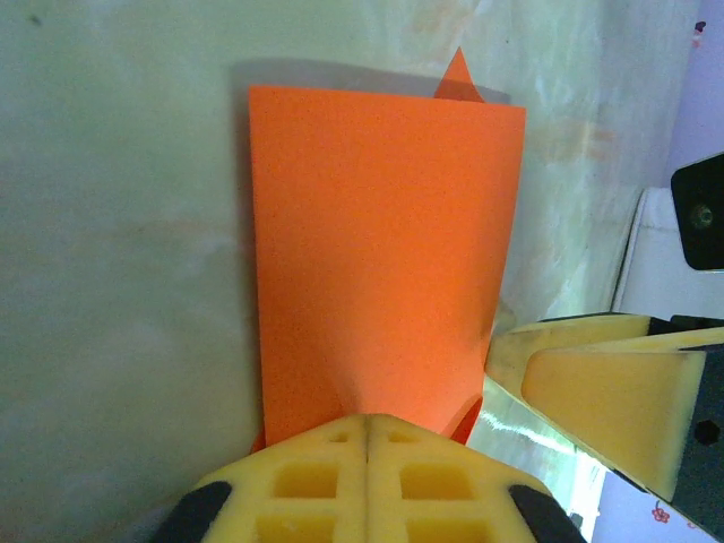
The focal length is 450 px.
the sheet at pixel (385,249) depth ... 0.09 m
the spot at pixel (364,46) depth from viewpoint ... 0.08 m
far object the spot at pixel (626,34) vs the spot at pixel (433,212) ... the spot at pixel (626,34)
estimated depth of the spot at pixel (389,134) ... 0.09 m
shallower of the spot at pixel (666,358) and the spot at pixel (721,129) ... the spot at pixel (666,358)
